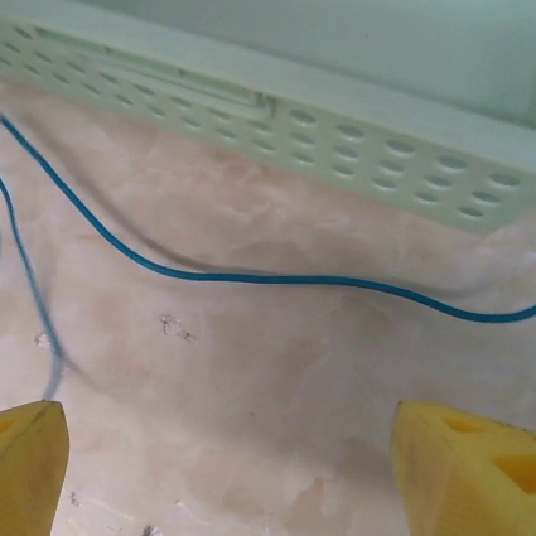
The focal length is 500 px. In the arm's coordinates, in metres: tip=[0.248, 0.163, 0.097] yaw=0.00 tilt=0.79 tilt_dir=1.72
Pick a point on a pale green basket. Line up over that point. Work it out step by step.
Pale green basket: at (438, 75)
Where the gripper would land: (264, 417)
Offset right in the picture ≈ 0.075 m
Offset up in the picture ≈ 0.133 m
Picture right, in the arm's axes = (cos(yaw), sin(yaw)) = (cos(0.00), sin(0.00)) = (1.000, 0.000)
Picture up, in the arm's axes = (-sin(yaw), cos(yaw)) = (0.000, 1.000)
Move = offset right · picture right + offset up · picture up = 0.075 · (1.000, 0.000) + 0.133 · (0.000, 1.000) = (0.075, 0.133) m
Target = tip + move = (0.248, 0.163) + (0.075, 0.133) = (0.323, 0.296) m
Distance to move = √(0.075² + 0.133²) = 0.153 m
Lined up to begin with (within 0.02 m)? 0.153 ≥ 0.02, so no
